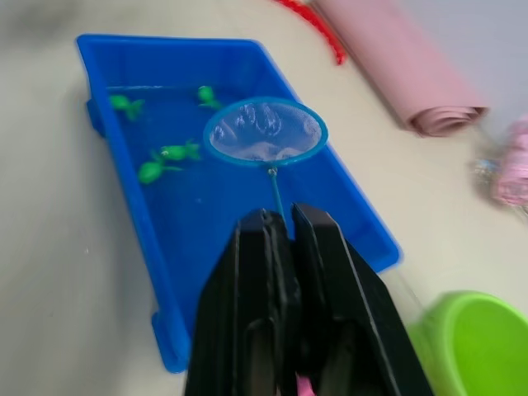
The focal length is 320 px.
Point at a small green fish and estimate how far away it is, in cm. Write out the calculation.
Pixel: (206, 94)
Opposite edges: (200, 88), (213, 108)
Span in the image = sqrt((213 - 200)**2 + (108 - 88)**2) = 24 px
True span ~ 2.6 cm
Depth = focal length * true span / span in the image = 320 * 2.6 / 24 = 34.7 cm
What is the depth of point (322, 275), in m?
0.062
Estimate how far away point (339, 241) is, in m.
0.070
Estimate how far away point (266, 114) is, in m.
0.210
